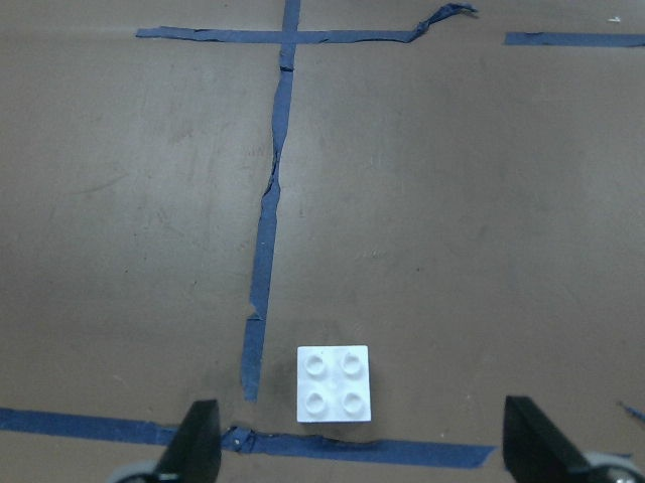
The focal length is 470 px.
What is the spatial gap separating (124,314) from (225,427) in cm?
8.0

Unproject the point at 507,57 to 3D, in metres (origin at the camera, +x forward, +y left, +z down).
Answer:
(0.286, -0.112, -0.113)

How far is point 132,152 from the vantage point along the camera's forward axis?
0.28 meters

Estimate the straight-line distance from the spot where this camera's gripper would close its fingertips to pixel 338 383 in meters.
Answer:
0.05

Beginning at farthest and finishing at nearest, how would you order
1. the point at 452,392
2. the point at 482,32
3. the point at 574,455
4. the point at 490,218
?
1. the point at 482,32
2. the point at 490,218
3. the point at 452,392
4. the point at 574,455

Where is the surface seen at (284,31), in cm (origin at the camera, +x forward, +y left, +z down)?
(30.4, 2.6, -13.7)

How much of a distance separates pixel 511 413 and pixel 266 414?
0.401ft

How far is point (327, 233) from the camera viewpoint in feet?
0.83

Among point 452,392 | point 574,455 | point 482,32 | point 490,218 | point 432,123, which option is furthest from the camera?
point 482,32

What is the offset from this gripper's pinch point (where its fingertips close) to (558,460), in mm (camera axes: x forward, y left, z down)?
(-50, -44, -6)

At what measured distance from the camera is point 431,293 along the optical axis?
0.784 feet

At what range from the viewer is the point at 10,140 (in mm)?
288

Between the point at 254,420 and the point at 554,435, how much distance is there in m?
0.14

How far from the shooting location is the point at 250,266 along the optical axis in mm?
250

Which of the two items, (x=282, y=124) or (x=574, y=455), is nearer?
(x=574, y=455)

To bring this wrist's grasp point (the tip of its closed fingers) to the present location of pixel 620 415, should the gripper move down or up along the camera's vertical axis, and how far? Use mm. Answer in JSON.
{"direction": "down", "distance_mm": 22}

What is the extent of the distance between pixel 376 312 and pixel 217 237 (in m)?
0.10

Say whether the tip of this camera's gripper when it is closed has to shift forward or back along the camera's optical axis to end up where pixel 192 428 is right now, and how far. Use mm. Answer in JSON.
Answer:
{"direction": "back", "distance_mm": 33}

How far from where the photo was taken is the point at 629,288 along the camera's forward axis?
0.23 meters

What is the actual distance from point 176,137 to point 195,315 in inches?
4.33

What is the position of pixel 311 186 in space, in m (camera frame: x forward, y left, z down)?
(0.264, 0.007, -0.031)

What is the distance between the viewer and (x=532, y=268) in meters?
0.24

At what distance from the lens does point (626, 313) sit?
0.23 meters

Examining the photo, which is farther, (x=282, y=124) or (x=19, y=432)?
(x=282, y=124)

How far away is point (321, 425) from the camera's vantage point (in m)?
0.22

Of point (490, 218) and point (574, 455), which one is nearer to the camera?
point (574, 455)

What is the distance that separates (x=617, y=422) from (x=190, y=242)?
227 millimetres
